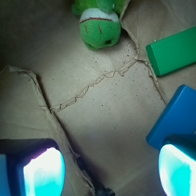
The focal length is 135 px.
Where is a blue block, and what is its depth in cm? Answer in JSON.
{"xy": [181, 115], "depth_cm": 13.0}
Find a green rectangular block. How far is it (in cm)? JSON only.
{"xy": [183, 48], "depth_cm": 12.8}
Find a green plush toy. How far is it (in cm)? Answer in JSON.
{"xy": [100, 25], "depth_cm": 11.5}
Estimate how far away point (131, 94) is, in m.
0.151
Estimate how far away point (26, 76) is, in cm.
14.7
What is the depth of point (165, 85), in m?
0.147
